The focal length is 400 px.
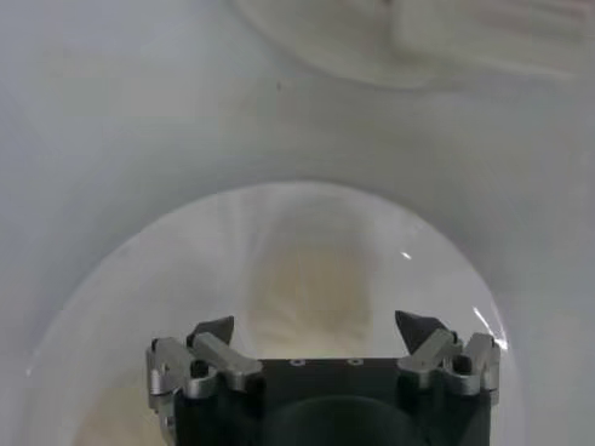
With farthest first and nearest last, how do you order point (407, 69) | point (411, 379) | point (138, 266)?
point (407, 69)
point (138, 266)
point (411, 379)

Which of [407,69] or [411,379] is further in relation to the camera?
[407,69]

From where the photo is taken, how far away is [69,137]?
235mm

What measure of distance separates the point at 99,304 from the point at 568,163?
346 mm

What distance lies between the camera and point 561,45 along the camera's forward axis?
31.3 cm

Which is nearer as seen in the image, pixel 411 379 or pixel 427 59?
pixel 411 379

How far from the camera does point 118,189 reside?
0.786 ft

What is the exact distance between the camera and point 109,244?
23.7 centimetres

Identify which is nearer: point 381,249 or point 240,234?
point 240,234

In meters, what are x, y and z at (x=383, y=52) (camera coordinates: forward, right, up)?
(0.277, 0.059, 0.117)

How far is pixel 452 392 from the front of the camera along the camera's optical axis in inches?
5.79

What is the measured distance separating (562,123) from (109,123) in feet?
1.078

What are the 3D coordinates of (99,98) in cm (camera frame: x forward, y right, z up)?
(23.9, -11.8, 7.4)

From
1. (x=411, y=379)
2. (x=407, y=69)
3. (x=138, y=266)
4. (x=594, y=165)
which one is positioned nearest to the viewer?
(x=411, y=379)

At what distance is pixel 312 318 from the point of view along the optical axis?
10.13 inches

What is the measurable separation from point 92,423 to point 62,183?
13.9cm

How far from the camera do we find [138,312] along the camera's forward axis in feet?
0.745

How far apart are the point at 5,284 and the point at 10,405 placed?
6.8 centimetres

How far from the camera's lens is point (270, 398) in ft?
0.466

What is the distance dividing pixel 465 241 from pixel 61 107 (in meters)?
0.279

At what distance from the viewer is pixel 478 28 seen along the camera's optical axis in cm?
29.8

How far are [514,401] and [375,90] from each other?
0.239m

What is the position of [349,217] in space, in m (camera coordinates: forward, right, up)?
(0.250, 0.033, 0.003)
